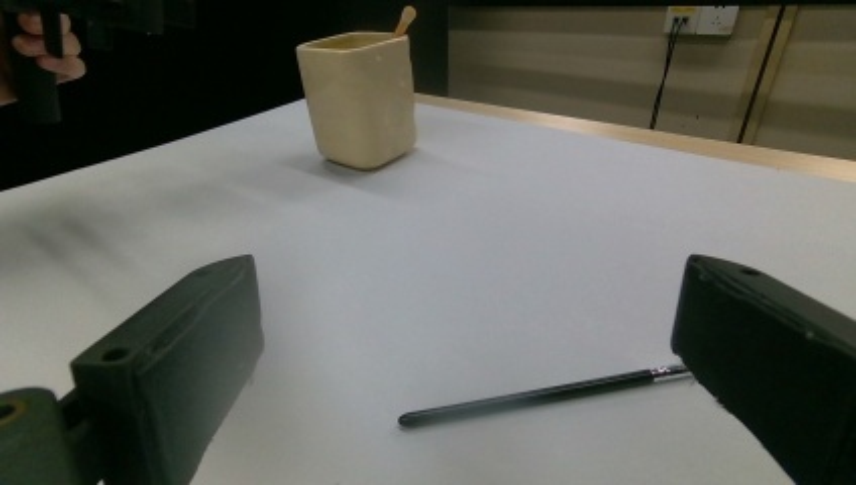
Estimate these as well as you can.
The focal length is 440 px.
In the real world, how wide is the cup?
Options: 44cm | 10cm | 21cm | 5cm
10cm
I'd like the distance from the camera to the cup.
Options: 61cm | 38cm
38cm
